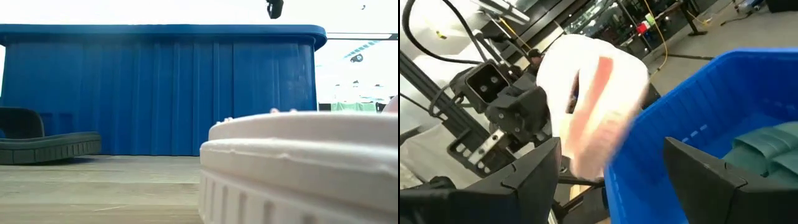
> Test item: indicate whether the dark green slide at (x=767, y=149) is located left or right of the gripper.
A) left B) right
B) right
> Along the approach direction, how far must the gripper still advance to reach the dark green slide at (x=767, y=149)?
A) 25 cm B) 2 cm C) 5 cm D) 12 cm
A) 25 cm
